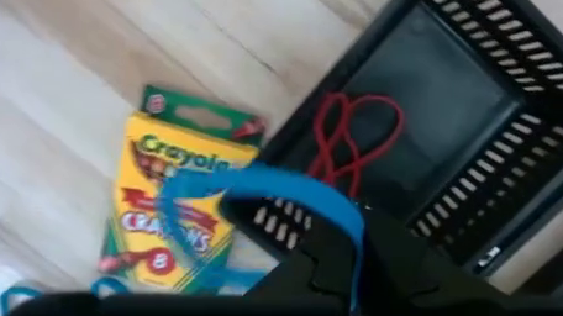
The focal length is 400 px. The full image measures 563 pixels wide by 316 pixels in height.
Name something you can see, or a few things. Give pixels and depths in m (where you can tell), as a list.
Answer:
- blue rubber band (274, 188)
- crayon box (140, 200): 0.234 m
- red rubber band (347, 143)
- black bin (478, 106): 0.218 m

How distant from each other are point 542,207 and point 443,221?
0.173 ft

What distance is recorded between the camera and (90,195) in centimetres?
24.6

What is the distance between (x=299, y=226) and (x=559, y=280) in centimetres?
16.2

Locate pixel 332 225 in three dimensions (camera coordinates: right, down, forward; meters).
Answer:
(0.011, 0.014, 0.084)

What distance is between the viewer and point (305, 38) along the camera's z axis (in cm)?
21.7

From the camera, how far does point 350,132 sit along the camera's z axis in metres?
0.225

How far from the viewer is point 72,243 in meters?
0.254

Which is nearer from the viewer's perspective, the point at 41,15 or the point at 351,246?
the point at 351,246

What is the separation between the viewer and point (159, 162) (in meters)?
0.228

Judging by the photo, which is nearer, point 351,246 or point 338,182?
point 351,246

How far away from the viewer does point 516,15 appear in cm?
16.3

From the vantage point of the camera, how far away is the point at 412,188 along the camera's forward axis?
231mm

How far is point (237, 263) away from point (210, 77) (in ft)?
0.372

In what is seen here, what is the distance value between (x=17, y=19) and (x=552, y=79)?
278mm

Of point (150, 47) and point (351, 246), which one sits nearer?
point (351, 246)

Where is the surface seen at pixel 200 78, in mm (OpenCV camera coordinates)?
(-45, -44, 225)

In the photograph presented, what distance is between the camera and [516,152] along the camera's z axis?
201mm
